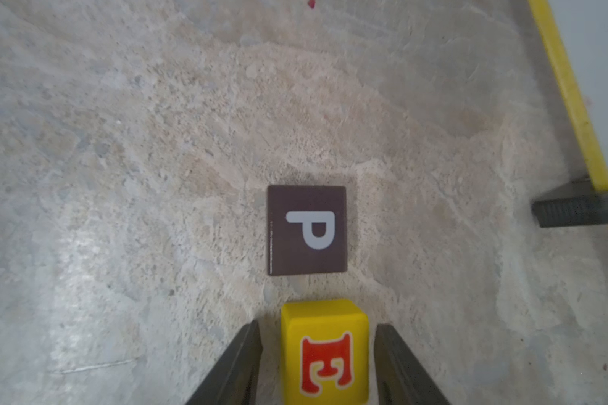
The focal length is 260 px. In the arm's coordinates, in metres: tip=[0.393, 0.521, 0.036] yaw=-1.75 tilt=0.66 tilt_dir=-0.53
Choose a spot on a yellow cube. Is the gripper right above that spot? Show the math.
Yellow cube: at (325, 331)
Spot straight below the gripper: (316, 337)
Offset right in the image ≈ -0.001 m
Offset up in the image ≈ 0.008 m
Image right, in the arm's axes = (cos(yaw), sin(yaw)) = (cos(-1.75), sin(-1.75)) = (-0.178, -0.984)
Image up, in the arm's axes = (-sin(yaw), cos(yaw)) = (0.984, -0.178)
Move = offset right × image right + offset up × image up = -0.001 × (-0.178, -0.984) + 0.008 × (0.984, -0.178) = (0.008, 0.000) m
New position = tip + move = (0.393, 0.521) + (0.008, 0.000) = (0.401, 0.521) m
Length of the move = √(0.008² + 0.000²) = 0.008 m
Lined up (within 0.02 m)? 0.008 < 0.02, so yes
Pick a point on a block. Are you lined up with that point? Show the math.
Block: at (305, 210)
Spot straight below the gripper: (316, 337)
Offset right in the image ≈ -0.006 m
Offset up in the image ≈ 0.044 m
Image right, in the arm's axes = (cos(yaw), sin(yaw)) = (cos(-1.75), sin(-1.75)) = (-0.178, -0.984)
Image up, in the arm's axes = (-sin(yaw), cos(yaw)) = (0.984, -0.178)
Move = offset right × image right + offset up × image up = -0.006 × (-0.178, -0.984) + 0.044 × (0.984, -0.178) = (0.044, -0.002) m
New position = tip + move = (0.393, 0.521) + (0.044, -0.002) = (0.437, 0.519) m
Length of the move = √(0.044² + (-0.002)²) = 0.044 m
Lined up (within 0.02 m)? 0.044 ≥ 0.02, so no
